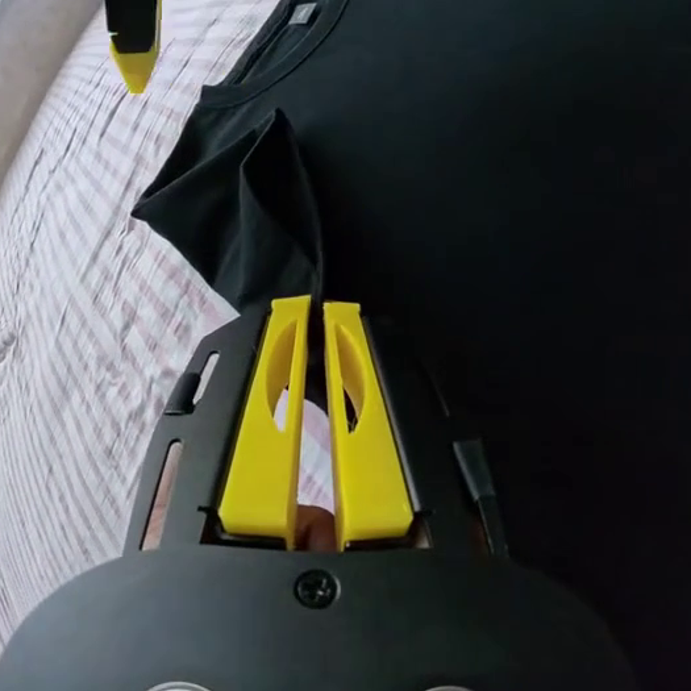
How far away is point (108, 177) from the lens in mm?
545

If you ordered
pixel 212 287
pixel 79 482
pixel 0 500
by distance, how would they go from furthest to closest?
pixel 0 500 > pixel 79 482 > pixel 212 287

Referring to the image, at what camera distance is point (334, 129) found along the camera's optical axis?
0.304 meters

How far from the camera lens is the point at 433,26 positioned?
0.262 metres

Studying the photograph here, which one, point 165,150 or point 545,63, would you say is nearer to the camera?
point 545,63

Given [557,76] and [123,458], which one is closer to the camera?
[557,76]

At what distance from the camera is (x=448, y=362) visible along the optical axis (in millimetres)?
252

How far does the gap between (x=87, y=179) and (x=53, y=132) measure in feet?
1.889

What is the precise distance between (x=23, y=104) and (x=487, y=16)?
6.908ft

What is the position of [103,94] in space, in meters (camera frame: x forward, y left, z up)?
(0.634, 0.578, 0.601)

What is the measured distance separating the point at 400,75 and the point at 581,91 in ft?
0.515

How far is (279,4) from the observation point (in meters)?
0.356

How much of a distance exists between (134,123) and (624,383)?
77.2 cm

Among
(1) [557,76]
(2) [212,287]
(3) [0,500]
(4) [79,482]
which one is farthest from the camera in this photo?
(3) [0,500]

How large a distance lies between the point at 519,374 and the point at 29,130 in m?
2.013

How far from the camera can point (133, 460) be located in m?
0.417

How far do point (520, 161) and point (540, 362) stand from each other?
142 millimetres

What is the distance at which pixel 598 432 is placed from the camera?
206 mm

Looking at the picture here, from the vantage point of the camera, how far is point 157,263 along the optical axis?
43.4cm

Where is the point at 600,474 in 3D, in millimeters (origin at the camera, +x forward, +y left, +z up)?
(203, -166, -86)

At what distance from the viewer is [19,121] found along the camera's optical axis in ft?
3.736

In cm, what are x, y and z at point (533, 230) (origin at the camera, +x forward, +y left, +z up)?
(22.8, -13.0, 7.4)

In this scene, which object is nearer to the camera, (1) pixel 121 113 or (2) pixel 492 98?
(2) pixel 492 98
